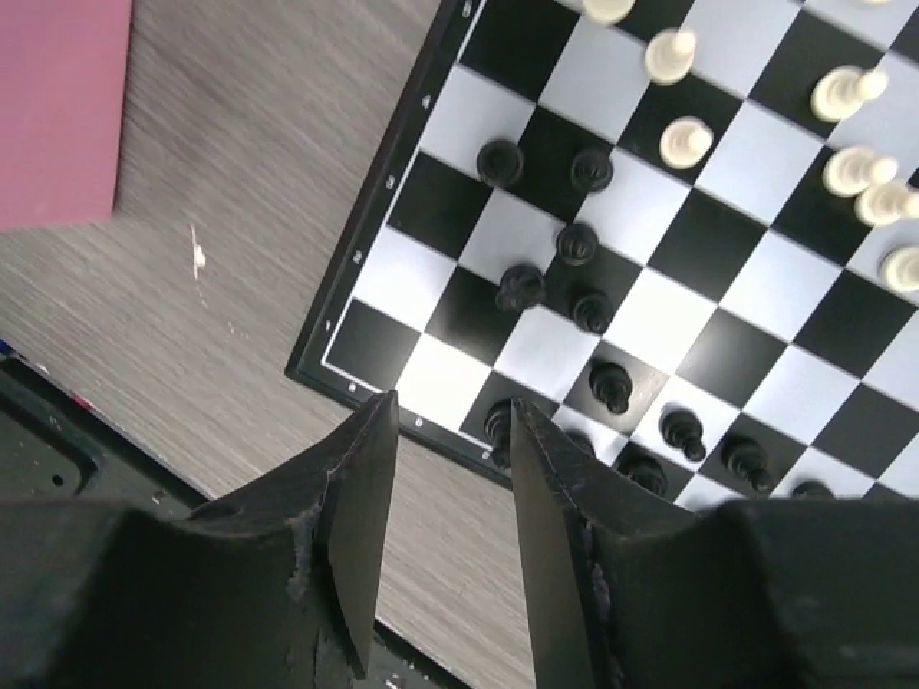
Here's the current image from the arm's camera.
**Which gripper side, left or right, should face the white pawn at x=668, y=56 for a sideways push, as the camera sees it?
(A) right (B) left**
A

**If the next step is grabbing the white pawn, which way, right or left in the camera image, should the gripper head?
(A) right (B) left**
A

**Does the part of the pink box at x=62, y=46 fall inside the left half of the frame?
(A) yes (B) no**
A

